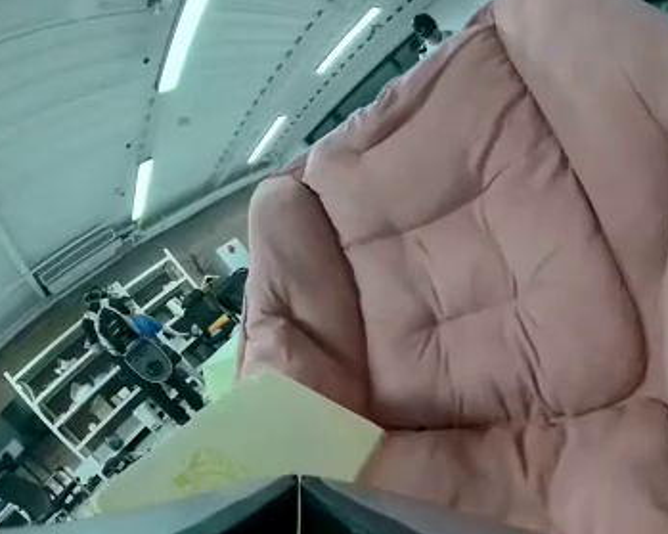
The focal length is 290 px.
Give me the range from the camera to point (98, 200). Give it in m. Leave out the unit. 3.24
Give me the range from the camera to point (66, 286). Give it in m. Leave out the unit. 3.45
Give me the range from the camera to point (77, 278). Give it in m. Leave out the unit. 3.61
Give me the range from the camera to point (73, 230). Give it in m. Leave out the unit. 3.20
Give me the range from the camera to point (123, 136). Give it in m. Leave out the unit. 2.81
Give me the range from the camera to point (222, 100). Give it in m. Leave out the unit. 3.73
